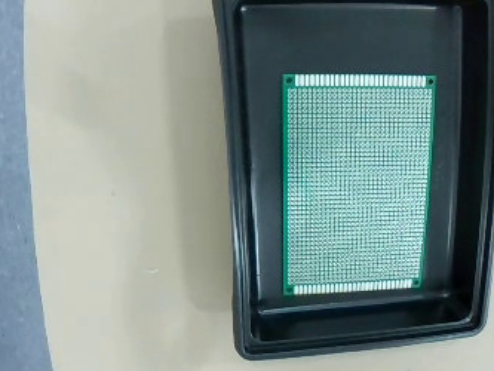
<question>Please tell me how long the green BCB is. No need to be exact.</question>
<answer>12 centimetres.</answer>
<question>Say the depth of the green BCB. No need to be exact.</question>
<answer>27 centimetres.</answer>
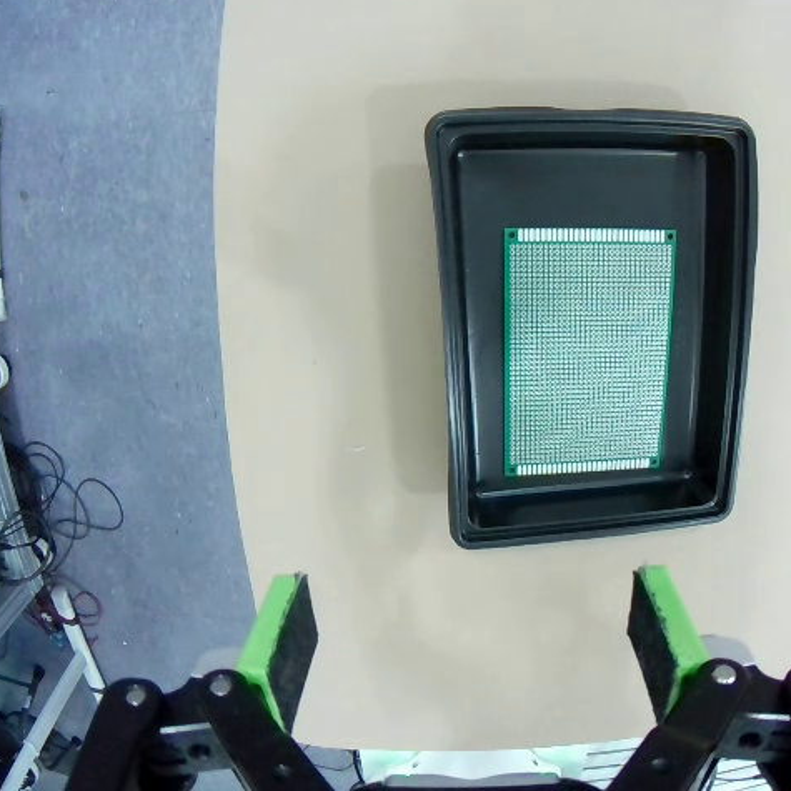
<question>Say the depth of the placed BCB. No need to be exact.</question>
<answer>27 centimetres.</answer>
